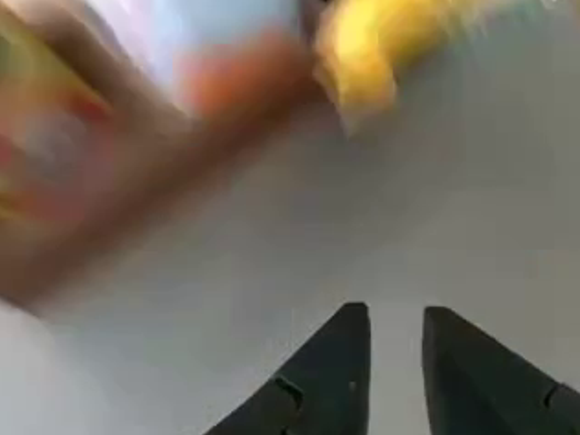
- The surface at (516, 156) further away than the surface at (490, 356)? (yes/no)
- Yes.
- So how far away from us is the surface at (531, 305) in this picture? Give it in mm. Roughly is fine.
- About 246 mm.
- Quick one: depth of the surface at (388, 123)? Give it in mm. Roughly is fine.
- About 275 mm.
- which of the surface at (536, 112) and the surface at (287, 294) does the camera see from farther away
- The surface at (536, 112).
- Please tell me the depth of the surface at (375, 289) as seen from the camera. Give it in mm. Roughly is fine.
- About 246 mm.
